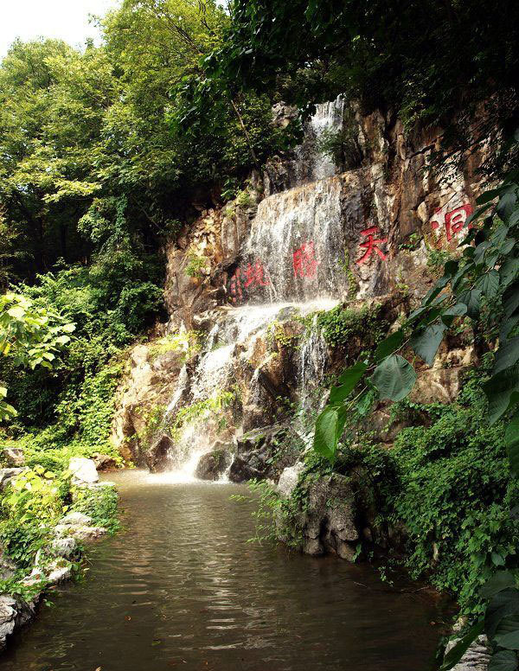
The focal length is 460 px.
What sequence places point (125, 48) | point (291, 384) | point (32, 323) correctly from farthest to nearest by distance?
point (125, 48)
point (291, 384)
point (32, 323)

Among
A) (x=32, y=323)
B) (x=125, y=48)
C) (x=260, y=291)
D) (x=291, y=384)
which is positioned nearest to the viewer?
(x=32, y=323)

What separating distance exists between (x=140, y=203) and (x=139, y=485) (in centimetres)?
1084

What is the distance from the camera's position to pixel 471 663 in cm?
232

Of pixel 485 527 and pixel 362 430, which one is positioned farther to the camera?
pixel 362 430

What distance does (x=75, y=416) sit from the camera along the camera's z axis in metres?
13.6

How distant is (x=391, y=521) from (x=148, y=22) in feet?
50.4

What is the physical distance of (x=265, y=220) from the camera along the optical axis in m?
13.5

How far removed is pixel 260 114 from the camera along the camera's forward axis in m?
14.9

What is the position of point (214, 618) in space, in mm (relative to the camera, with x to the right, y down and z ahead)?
(-346, 2158, 3479)

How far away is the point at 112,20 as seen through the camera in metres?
16.2

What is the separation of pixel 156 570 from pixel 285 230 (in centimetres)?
988

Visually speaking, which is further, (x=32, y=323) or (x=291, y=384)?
(x=291, y=384)

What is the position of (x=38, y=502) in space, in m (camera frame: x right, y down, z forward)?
(-2.68, 2.03, 5.54)

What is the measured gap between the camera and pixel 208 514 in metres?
6.40

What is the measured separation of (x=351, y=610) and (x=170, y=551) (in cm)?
226

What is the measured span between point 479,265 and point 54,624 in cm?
395

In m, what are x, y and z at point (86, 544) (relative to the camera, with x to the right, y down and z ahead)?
(-2.01, 2.44, 5.33)

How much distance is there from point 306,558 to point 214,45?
45.6ft

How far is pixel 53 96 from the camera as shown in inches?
730

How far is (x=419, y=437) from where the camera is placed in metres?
5.28

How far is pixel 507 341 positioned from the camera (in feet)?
2.76
